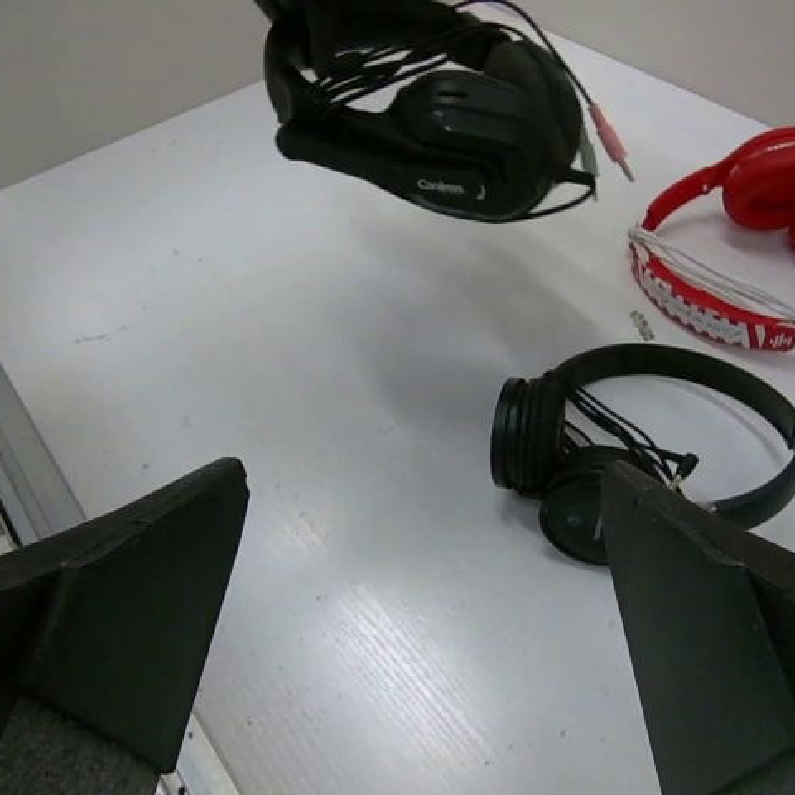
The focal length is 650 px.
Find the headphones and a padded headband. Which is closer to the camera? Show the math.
Headphones: pixel (472, 141), depth ≈ 30.6 cm
Padded headband: pixel (749, 509), depth ≈ 34.0 cm
Comparison: 30.6 < 34.0
Answer: headphones
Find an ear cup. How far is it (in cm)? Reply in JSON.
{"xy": [520, 65], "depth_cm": 33.7}
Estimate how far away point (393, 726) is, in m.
0.327
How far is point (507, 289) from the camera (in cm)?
51.7
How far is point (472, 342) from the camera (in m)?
0.484
